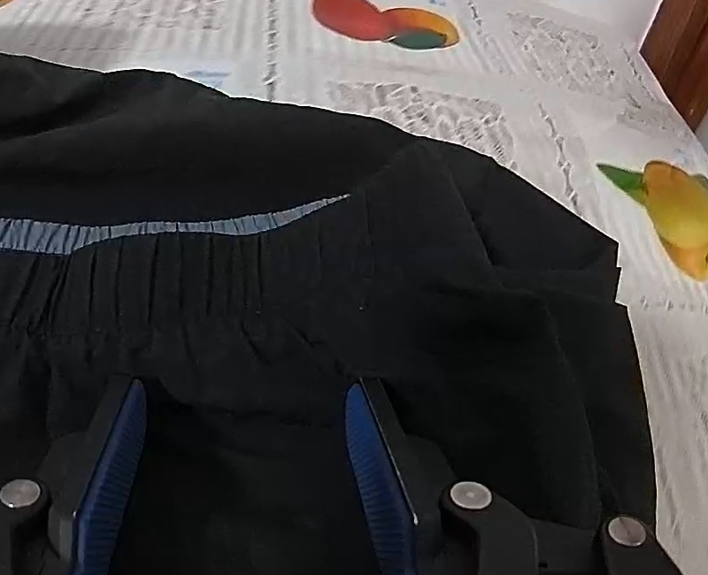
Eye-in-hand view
Checking: how far is the spot at [525, 47] from my camera right now? Measure in centimeters. Leave out the unit.

27.7

Looking at this photo, what's the depth of the spot at [560, 173]? Measure in centimeters. Leave out the unit.

21.1

Report the depth value at the spot at [211, 170]. Measure in centimeters. Leave out the unit.

14.8

depth check: the spot at [297, 97] vs the spot at [433, 8], which is farther

spot at [433, 8]

